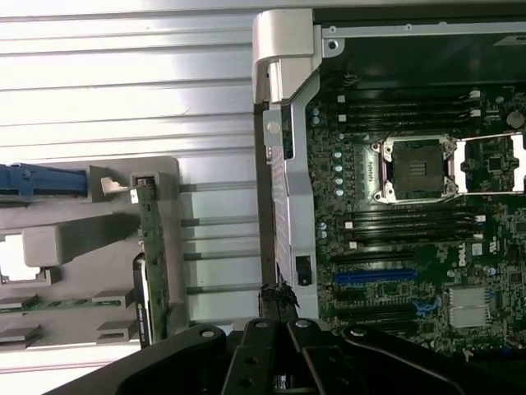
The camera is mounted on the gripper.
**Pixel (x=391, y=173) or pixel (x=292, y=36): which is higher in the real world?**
pixel (x=292, y=36)

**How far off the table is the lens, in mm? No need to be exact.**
375 mm

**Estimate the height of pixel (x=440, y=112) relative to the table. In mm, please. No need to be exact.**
18 mm

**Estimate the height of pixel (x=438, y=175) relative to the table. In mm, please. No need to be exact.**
17 mm

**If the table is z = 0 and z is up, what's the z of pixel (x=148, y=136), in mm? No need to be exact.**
0 mm

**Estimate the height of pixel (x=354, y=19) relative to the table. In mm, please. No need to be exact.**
166 mm

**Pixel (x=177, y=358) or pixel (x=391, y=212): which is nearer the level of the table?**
pixel (x=391, y=212)

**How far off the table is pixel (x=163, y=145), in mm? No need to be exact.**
0 mm

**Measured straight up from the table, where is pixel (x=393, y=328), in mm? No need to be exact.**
16 mm

